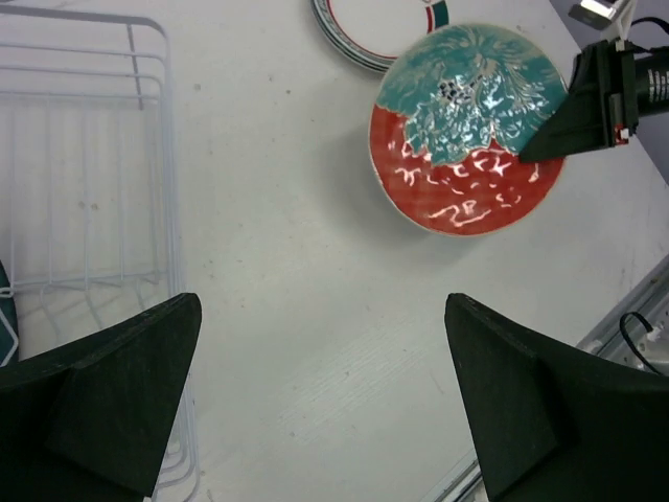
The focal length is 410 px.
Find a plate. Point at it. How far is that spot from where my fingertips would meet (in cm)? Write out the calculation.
Where the fingertips would meet: at (321, 301), depth ≈ 14.9 cm
Plate: at (461, 104), depth ≈ 41.0 cm
Ahead = object depth − fingertip depth = 41.0 − 14.9 = 26.1 cm
Right of the fingertips ≈ 13.1 cm
Down from the fingertips ≈ -17.0 cm
Distance = √(ahead² + right² + down²) = √(26.1² + 13.1² + (-17.0)²) = 33.8 cm
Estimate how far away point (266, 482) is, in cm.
40.8
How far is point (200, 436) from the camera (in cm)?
39.9
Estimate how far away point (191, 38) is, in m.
0.480
